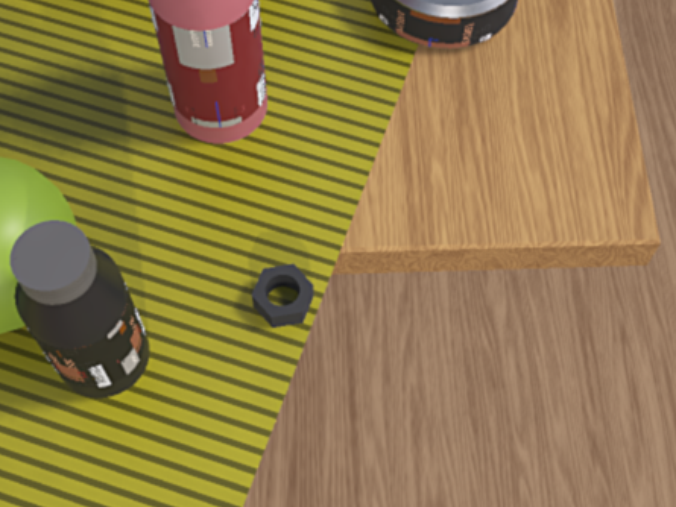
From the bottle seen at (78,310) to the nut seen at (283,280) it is 119 mm.
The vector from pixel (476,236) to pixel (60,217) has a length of 202 mm.
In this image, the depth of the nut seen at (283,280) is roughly 500 mm.
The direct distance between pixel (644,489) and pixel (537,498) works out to 139 mm.
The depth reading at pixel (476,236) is 521 mm.
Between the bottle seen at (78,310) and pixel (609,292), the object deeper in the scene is pixel (609,292).
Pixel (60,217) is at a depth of 461 mm.
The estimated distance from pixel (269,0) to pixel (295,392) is 841 mm.
